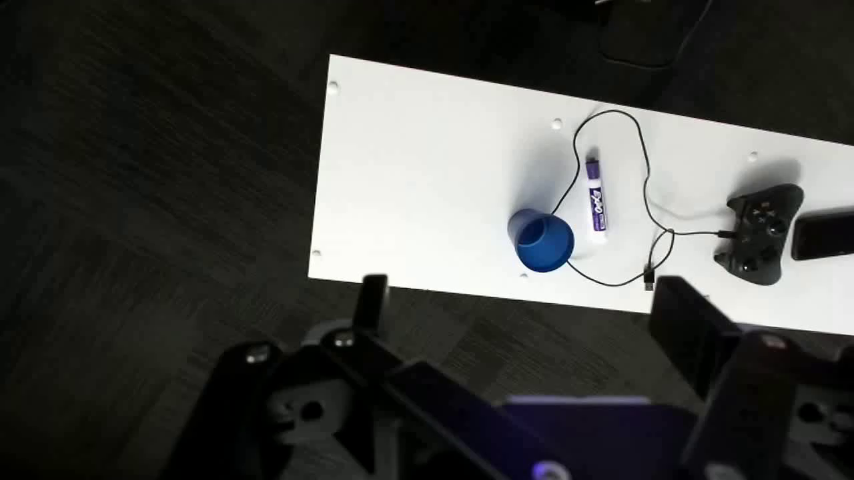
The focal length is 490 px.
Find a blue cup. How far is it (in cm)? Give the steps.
Location: (548, 252)
Edges: (530, 269), (547, 214)
Size in the image = sqrt((547 - 530)^2 + (269 - 214)^2) = 58 px
Actual size: about 7.5 cm
Distance from the camera = focal length * actual size / size in the image = 490 * 7.5 / 58 = 63.4 cm
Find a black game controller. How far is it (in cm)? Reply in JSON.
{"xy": [764, 234], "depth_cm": 69.5}
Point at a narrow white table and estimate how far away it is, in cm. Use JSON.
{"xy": [413, 167], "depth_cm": 66.3}
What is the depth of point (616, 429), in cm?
9.0
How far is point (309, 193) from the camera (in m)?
1.292
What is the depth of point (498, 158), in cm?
67.1
